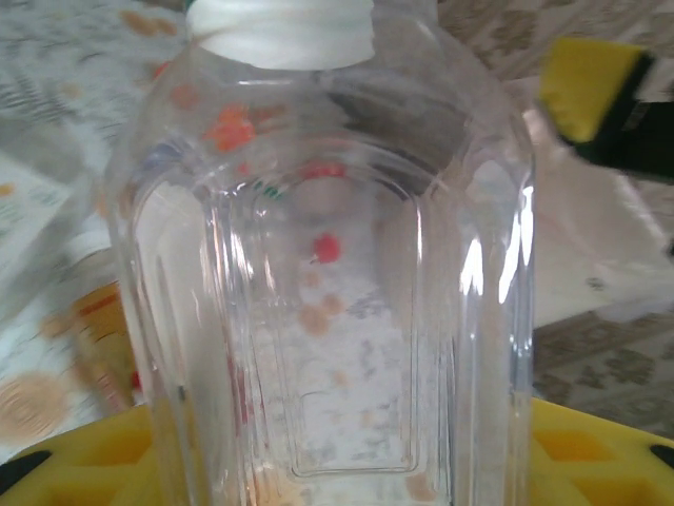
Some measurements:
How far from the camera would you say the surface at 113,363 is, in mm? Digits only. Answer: 240
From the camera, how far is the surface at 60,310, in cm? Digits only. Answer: 28.0
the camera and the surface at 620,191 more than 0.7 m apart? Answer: No.
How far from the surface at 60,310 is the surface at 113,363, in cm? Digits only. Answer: 7.6
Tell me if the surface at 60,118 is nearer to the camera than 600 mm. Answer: Yes.
